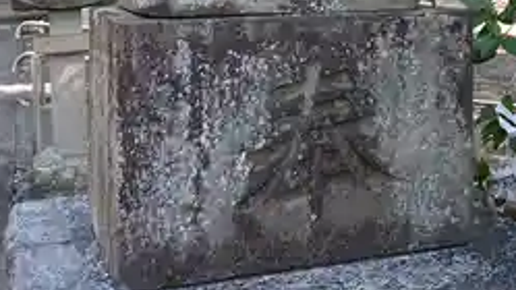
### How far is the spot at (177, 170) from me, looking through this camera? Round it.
239 centimeters, roughly.

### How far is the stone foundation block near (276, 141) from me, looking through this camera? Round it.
246 centimeters, roughly.

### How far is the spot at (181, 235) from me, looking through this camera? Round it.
240 centimeters, roughly.

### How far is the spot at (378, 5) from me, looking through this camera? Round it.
255 centimeters, roughly.

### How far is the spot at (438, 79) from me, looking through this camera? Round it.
256 centimeters, roughly.

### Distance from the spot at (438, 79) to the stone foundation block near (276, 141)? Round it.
I get 40 centimeters.

